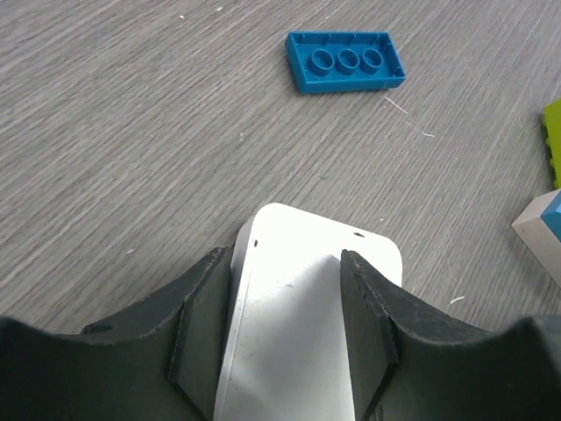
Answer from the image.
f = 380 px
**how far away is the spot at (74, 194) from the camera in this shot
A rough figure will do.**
15 centimetres

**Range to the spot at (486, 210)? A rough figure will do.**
22 centimetres

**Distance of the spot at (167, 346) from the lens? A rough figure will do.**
7 centimetres

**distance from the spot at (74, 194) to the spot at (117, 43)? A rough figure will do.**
8 centimetres

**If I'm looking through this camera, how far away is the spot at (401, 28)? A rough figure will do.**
24 centimetres

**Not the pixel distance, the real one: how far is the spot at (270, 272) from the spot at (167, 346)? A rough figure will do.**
7 centimetres

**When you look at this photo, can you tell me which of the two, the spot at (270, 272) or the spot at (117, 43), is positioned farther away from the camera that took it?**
The spot at (117, 43)

